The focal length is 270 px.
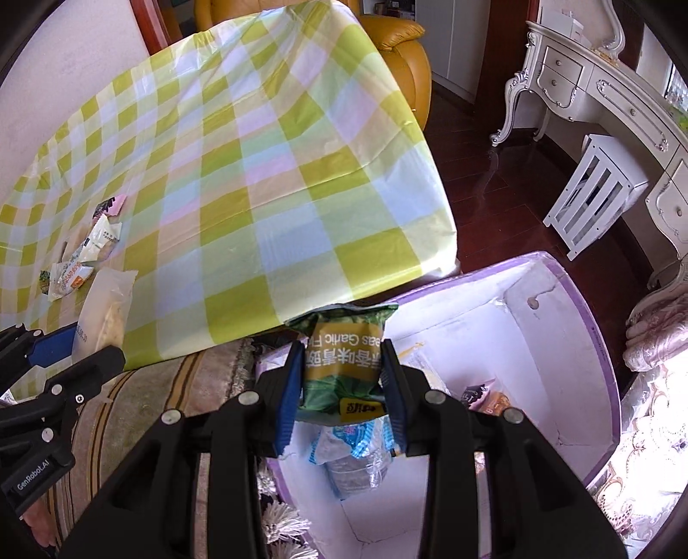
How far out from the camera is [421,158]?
201 mm

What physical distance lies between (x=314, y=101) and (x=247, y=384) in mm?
309

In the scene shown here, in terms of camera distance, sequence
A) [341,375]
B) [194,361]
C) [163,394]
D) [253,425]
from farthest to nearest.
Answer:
[194,361] → [163,394] → [341,375] → [253,425]

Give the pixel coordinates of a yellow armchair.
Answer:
(399, 56)

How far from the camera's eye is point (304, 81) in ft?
0.865

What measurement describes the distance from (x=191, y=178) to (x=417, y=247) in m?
0.277

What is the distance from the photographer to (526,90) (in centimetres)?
76.7

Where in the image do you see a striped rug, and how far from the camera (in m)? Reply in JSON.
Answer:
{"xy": [150, 387], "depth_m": 0.153}

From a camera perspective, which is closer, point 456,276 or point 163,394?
point 163,394

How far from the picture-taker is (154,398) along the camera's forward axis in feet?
0.472

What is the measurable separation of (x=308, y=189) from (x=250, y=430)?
8.47 inches

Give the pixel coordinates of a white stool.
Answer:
[597,189]

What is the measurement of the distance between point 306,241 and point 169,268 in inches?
5.45

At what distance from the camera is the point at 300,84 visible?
0.270 m

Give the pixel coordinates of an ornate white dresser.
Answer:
(610,86)

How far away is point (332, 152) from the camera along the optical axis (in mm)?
253

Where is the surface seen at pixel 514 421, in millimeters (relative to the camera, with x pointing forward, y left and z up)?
(61, -53, -43)

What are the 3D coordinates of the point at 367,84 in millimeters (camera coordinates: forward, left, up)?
(205, -24, 194)

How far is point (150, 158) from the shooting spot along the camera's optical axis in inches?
12.77

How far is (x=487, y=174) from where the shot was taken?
1063 millimetres

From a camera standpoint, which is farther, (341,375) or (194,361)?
(194,361)
